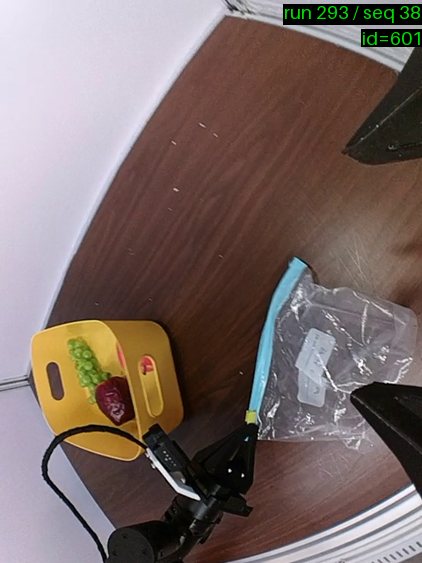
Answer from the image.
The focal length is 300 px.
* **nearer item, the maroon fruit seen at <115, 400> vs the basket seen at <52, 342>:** the maroon fruit
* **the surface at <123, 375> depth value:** 51.9 cm
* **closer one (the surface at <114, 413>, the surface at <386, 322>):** the surface at <386, 322>
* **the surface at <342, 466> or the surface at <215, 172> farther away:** the surface at <215, 172>
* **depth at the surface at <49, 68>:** 34.4 cm
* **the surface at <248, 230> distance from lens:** 38.7 cm
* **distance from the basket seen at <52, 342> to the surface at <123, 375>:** 16.5 cm
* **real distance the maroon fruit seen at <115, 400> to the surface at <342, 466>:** 36.1 cm
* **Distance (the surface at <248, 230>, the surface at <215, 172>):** 10.5 cm
